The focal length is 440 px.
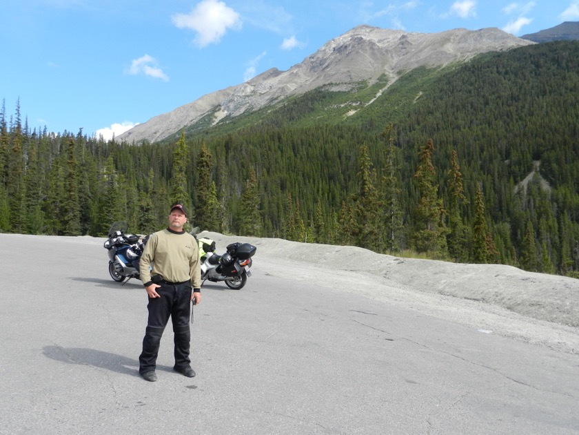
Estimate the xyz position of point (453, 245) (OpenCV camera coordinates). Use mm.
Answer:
(25523, 4352, 68500)

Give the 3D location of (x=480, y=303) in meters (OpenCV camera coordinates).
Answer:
(5.02, 2.25, 11.54)

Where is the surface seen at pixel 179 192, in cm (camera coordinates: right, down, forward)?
(-1312, -300, 5244)

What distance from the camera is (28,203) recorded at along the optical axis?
7500cm

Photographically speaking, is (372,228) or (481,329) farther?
(372,228)

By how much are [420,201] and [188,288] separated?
1464 inches

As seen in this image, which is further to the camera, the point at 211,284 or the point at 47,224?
the point at 47,224

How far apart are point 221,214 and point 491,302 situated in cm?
4988

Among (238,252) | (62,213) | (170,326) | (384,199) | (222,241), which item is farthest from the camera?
(62,213)

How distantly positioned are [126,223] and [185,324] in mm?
9163

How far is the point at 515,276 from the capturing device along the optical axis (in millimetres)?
12492

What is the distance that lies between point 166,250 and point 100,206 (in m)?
78.8

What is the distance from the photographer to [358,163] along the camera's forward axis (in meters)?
44.4

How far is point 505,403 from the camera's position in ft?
15.7

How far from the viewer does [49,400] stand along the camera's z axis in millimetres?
4168

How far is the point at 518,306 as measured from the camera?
35.4 feet

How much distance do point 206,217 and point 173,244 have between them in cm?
4995

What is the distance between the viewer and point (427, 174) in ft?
130

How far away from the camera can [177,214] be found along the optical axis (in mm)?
5152

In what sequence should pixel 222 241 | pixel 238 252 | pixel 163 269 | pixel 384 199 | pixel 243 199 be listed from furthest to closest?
pixel 243 199 → pixel 384 199 → pixel 222 241 → pixel 238 252 → pixel 163 269

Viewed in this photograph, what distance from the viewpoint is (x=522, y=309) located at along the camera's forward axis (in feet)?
34.7

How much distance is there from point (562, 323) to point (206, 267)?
28.2 feet

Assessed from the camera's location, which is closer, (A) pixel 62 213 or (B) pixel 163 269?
(B) pixel 163 269
